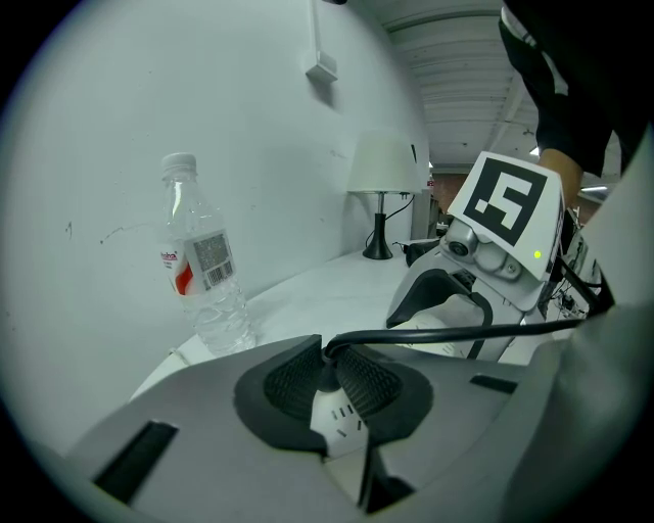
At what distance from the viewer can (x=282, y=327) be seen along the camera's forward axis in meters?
0.21

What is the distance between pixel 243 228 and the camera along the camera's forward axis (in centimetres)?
26.0

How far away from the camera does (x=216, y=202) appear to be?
21.5cm

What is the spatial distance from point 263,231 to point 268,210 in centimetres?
4.3

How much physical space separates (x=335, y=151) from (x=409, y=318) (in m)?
0.45

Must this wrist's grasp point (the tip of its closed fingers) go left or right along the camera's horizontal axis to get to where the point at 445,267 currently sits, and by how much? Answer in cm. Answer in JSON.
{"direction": "right", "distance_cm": 10.9}

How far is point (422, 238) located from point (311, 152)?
1.10 meters

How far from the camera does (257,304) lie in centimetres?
26.8

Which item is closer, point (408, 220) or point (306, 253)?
point (306, 253)

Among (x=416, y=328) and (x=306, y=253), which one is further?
(x=306, y=253)

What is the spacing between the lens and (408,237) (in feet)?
3.61

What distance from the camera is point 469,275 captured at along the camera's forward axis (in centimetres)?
11.8

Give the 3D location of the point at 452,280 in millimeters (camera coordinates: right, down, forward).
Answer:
(125, 19, 129)

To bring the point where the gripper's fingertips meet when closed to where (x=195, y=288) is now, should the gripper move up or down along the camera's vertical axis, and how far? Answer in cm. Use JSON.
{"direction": "up", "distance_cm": 3.1}

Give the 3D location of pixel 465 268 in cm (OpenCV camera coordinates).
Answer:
(12.5, 0.6, 11.2)

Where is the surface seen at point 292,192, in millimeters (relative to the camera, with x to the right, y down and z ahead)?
(-77, -155, 322)

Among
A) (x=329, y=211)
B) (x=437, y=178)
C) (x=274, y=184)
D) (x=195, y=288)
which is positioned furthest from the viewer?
(x=437, y=178)

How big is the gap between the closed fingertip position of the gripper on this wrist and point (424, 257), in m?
0.12

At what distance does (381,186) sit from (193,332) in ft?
1.55

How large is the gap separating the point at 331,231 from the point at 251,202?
0.24 m

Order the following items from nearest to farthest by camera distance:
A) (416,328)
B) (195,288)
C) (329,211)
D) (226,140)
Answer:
(195,288) < (416,328) < (226,140) < (329,211)

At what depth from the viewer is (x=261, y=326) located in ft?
0.71

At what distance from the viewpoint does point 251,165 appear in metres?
0.24

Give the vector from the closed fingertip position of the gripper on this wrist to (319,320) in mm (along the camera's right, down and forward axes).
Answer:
(-20, 36, 115)

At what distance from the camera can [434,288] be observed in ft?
0.52

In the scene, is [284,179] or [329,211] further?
[329,211]

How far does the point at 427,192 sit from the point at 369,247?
35.77 inches
